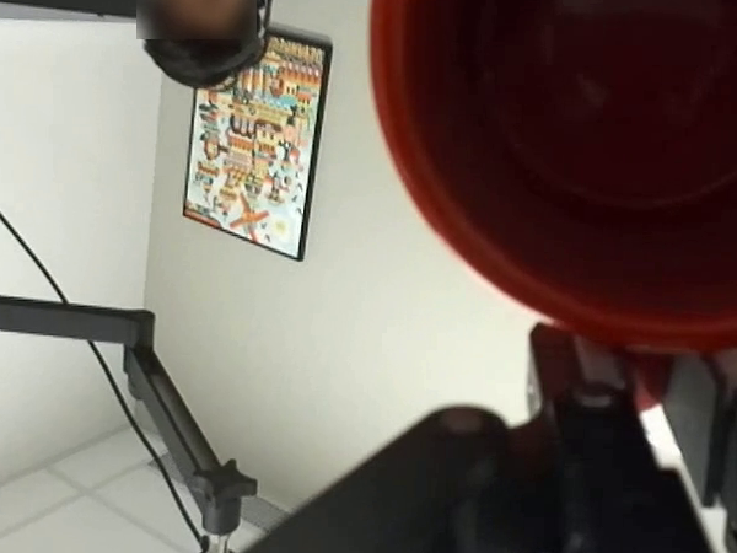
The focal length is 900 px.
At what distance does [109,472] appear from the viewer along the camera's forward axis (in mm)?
2890

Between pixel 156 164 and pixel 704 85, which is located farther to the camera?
pixel 156 164

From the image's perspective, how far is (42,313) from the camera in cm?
81.7

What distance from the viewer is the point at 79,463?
9.511ft

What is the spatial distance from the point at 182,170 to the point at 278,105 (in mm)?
444

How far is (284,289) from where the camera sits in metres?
2.607

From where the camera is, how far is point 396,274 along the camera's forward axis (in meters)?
2.368

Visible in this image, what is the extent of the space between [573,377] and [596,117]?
0.068m

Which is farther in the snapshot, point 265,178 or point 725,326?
point 265,178

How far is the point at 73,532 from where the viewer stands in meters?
2.656

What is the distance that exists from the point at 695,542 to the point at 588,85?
11.2 centimetres

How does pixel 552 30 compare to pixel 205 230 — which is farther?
pixel 205 230

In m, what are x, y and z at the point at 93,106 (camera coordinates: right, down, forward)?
(-0.758, -0.477, 2.597)

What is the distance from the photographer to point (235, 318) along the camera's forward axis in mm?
2750

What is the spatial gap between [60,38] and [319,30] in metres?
0.688

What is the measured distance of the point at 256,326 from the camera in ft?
8.870

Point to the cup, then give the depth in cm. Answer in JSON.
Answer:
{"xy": [649, 116], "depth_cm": 17.8}

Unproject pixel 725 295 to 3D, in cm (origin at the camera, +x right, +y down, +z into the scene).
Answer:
(5.8, 0.3, 14.1)
